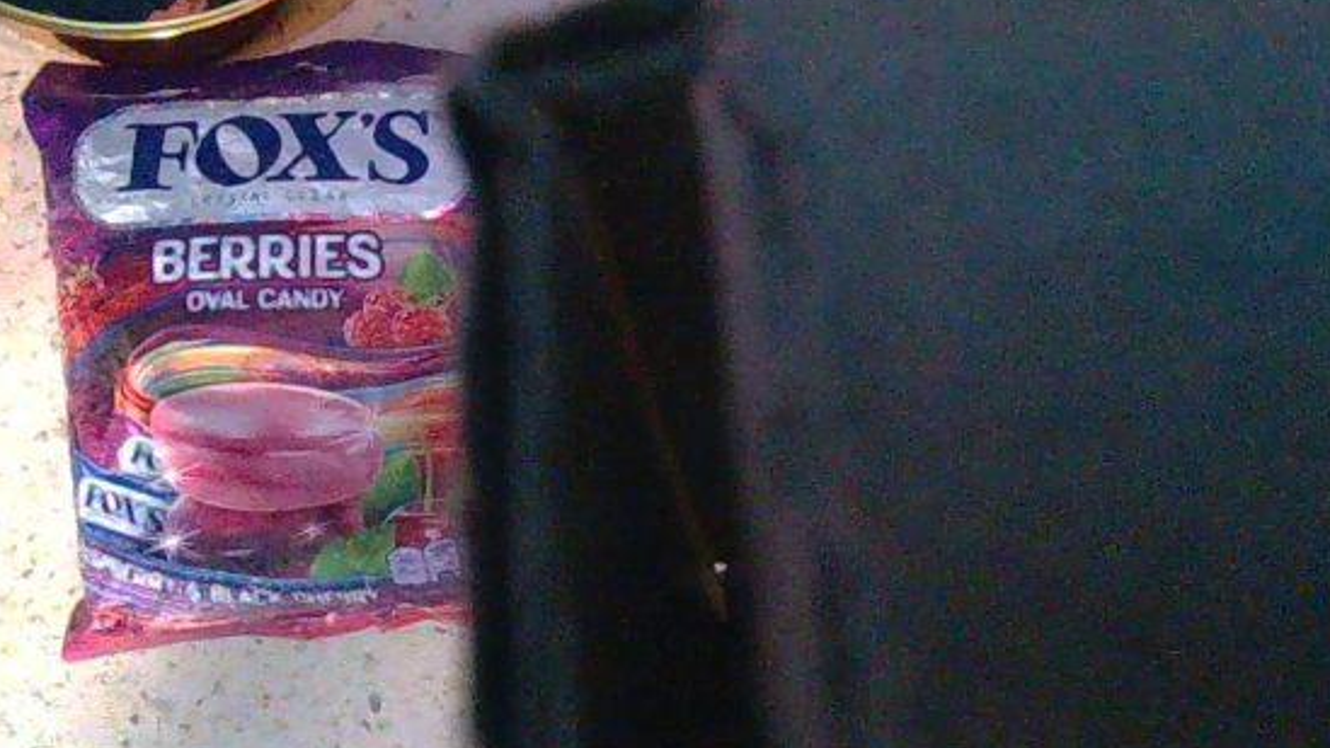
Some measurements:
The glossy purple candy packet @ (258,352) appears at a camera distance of twenty-two centimetres.
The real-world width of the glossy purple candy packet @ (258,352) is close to nine centimetres.
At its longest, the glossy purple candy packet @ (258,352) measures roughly fifteen centimetres.
